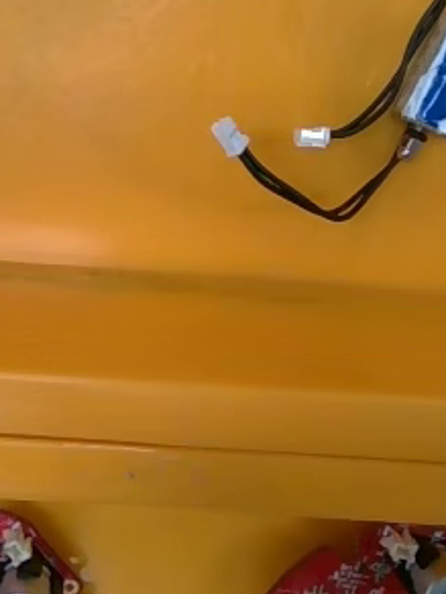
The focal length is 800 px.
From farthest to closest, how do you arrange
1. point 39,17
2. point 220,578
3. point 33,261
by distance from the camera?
point 220,578, point 33,261, point 39,17

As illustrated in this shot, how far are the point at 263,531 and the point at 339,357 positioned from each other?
0.296 ft

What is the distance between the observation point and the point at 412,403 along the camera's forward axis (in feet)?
0.57

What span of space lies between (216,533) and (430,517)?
90 millimetres

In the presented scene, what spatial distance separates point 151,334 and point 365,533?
103 millimetres

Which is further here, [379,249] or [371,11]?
[379,249]

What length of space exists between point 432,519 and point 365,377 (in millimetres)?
35

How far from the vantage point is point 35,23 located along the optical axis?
0.21 meters

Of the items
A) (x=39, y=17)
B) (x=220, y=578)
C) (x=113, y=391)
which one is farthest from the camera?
(x=220, y=578)

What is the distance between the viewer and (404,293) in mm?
235

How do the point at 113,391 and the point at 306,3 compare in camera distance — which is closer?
the point at 113,391

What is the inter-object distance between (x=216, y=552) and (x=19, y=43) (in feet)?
0.54

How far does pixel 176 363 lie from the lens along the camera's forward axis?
0.591ft

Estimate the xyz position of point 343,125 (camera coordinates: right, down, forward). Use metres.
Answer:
(0.033, -0.047, 0.220)

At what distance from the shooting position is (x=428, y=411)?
6.93 inches

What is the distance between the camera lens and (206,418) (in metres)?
0.17

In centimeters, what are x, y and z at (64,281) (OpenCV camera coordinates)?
(-4.4, -0.4, 21.9)

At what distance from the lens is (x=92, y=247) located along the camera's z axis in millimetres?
226

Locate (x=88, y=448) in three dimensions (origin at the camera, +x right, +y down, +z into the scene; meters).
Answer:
(-0.029, 0.033, 0.174)

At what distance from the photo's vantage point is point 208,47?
0.692ft

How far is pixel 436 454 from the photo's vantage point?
17.9cm

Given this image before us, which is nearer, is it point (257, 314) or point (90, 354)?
point (90, 354)
